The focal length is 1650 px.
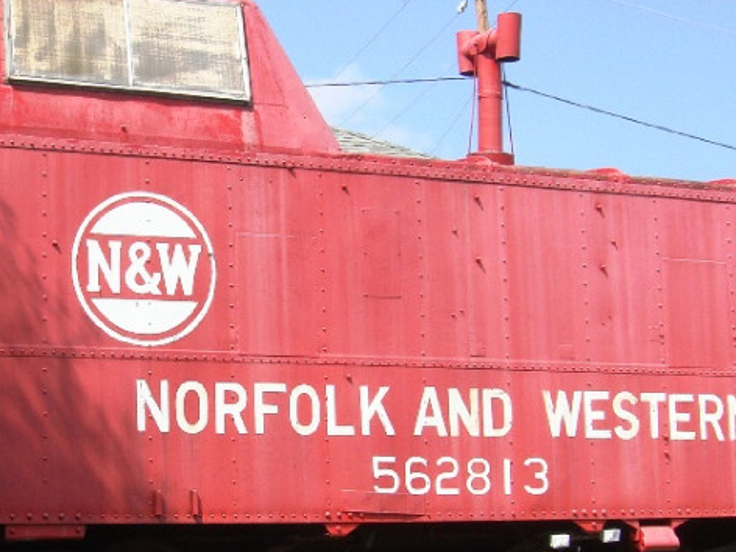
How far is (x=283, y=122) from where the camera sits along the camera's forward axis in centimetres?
1197

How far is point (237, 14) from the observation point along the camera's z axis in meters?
12.1

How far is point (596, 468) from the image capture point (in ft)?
39.6

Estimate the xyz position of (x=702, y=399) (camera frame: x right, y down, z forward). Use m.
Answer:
(2.51, 0.93, 12.55)

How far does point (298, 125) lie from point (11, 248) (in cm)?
252

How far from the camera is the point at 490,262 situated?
470 inches

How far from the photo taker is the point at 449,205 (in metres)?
11.9

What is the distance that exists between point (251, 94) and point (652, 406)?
12.3 ft

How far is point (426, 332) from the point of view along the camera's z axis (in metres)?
11.6

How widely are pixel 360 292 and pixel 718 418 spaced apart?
121 inches

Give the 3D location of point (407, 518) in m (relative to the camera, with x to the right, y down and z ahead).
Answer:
(0.27, 1.67, 11.35)

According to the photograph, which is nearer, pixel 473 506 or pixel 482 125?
pixel 473 506

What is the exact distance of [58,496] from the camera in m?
10.4

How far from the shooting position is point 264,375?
11.0 m

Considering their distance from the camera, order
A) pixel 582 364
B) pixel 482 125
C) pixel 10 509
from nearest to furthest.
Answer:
pixel 10 509 < pixel 582 364 < pixel 482 125

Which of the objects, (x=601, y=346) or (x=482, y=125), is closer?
(x=601, y=346)

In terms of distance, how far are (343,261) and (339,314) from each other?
0.38 m

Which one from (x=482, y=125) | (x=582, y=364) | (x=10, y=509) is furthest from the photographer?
(x=482, y=125)

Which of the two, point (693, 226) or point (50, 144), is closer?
point (50, 144)

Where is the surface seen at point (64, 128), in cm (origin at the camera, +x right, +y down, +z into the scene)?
(-204, -99, 1103)

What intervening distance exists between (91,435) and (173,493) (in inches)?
26.4

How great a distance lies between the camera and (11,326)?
1037 centimetres

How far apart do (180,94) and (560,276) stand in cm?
307
